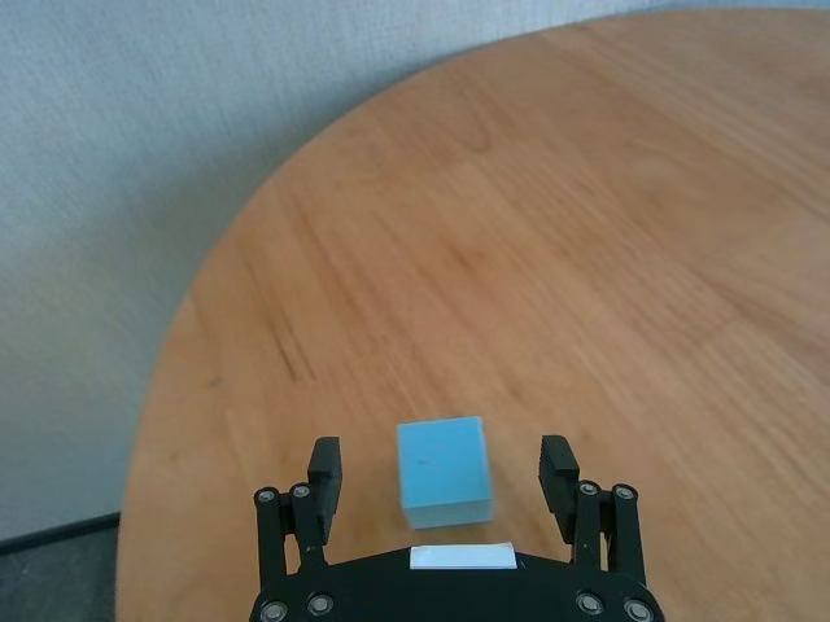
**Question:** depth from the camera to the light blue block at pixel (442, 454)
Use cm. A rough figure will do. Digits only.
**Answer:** 18

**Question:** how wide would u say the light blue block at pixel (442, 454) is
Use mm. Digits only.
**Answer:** 30

